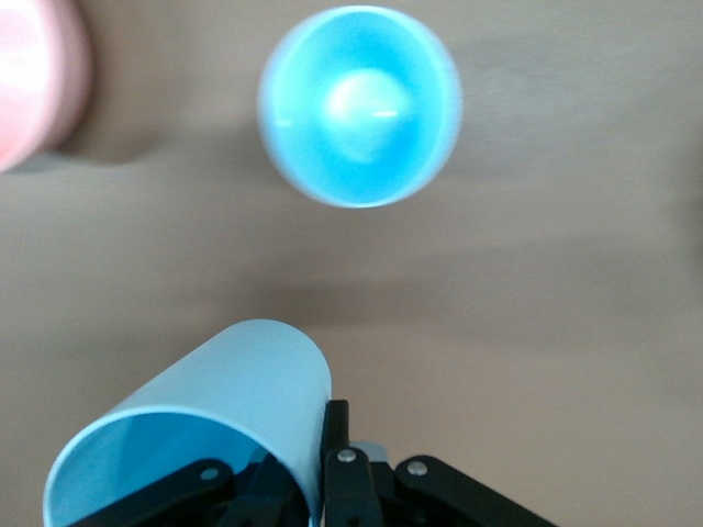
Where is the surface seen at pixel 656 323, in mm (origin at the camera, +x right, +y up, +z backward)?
(197, -38, -275)

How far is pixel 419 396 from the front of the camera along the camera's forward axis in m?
0.307

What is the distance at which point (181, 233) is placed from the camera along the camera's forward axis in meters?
0.286

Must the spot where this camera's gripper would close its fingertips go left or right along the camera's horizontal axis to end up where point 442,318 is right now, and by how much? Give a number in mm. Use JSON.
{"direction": "right", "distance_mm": 70}

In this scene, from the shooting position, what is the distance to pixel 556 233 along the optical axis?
0.263 meters

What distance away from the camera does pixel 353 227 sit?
27.4 centimetres

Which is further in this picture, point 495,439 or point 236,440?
point 495,439

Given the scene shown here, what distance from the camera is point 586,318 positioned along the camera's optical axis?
0.913 feet

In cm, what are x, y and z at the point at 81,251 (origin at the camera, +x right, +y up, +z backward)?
(-19.3, 0.9, -29.8)

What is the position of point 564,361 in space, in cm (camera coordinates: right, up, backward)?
(14.3, -6.6, -28.9)

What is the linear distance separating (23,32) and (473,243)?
30.0 centimetres

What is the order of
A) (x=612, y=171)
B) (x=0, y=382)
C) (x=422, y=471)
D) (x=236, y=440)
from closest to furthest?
(x=422, y=471) < (x=236, y=440) < (x=612, y=171) < (x=0, y=382)

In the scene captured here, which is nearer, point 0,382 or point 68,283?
point 68,283

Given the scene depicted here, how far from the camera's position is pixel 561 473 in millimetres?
316

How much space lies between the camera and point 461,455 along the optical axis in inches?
12.57

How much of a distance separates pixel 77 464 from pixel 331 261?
0.180 metres

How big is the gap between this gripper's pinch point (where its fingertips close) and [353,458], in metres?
0.050

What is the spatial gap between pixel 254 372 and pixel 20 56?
10.44 inches

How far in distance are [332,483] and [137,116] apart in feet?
0.841

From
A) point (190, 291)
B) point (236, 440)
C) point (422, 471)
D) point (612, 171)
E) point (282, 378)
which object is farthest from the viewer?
point (190, 291)

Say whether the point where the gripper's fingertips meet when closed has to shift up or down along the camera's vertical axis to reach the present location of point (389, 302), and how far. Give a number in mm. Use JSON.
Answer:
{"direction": "up", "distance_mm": 35}

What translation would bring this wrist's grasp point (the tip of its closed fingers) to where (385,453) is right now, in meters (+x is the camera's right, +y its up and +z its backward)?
(0.032, -0.073, -0.133)

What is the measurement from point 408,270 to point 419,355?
6.3cm

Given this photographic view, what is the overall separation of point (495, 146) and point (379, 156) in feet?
0.228

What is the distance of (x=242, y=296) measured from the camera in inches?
11.67

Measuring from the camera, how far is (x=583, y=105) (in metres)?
0.241

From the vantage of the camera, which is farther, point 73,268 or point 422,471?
point 73,268
